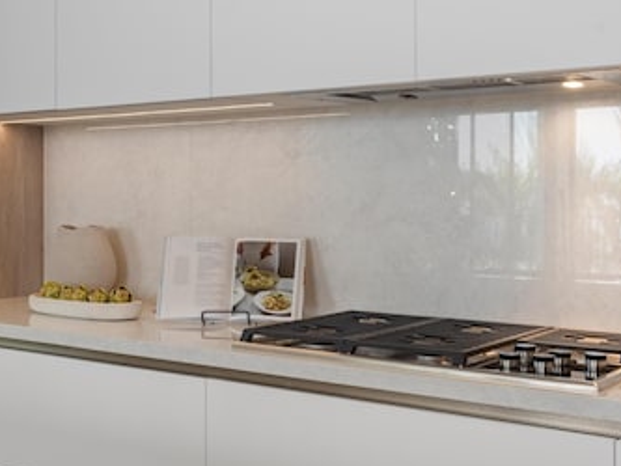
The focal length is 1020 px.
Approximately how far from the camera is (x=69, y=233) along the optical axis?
128 inches

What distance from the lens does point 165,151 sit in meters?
3.26

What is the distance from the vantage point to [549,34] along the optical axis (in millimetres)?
2111

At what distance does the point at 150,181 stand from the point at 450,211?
109 cm

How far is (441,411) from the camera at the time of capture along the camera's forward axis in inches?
78.7

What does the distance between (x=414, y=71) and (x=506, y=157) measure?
44 centimetres

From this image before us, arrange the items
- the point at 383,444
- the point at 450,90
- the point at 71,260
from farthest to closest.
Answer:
the point at 71,260, the point at 450,90, the point at 383,444

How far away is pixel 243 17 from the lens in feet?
8.37

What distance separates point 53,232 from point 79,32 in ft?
3.07

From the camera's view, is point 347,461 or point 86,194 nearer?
point 347,461

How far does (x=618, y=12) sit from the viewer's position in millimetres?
2031

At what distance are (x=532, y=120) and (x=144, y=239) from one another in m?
1.36

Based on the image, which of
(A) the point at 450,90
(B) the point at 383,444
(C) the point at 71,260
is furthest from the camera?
(C) the point at 71,260

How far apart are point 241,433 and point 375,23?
976mm

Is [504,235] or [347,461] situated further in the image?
[504,235]

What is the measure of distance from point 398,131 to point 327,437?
96cm

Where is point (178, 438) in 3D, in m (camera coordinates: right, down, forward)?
(-0.32, 0.49, 2.41)

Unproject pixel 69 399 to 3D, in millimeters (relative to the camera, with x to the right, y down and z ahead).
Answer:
(-633, 439, 2645)

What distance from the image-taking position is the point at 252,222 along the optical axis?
10.0 feet

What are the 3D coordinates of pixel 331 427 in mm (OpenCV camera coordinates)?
(43, 410, 2139)

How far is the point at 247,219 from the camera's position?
3.07 meters

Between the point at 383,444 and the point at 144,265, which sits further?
the point at 144,265

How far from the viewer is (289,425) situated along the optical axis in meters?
2.21
